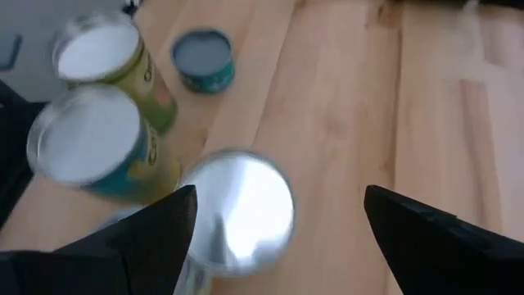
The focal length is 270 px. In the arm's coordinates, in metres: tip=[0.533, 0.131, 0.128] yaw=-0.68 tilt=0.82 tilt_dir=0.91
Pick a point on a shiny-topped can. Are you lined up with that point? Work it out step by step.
Shiny-topped can: pixel (244, 225)
Going straight down, the gripper lands at: (281, 213)
Error right in the picture ≈ -0.020 m
Error up in the picture ≈ -0.006 m
Picture right, in the arm's axes = (cos(yaw), sin(yaw)) = (cos(-0.68), sin(-0.68)) = (0.778, -0.629)
Picture up, in the arm's axes = (-sin(yaw), cos(yaw)) = (0.629, 0.778)
Move = error right · picture right + error up · picture up = -0.020 · (0.778, -0.629) + (-0.006) · (0.629, 0.778) = (-0.019, 0.008) m
Goal = tip + move = (0.533, 0.131) + (-0.019, 0.008) = (0.514, 0.139) m
Length of the move = √((-0.019)² + 0.008²) = 0.021 m
Lined up (within 0.02 m)? 0.021 ≥ 0.02, so no
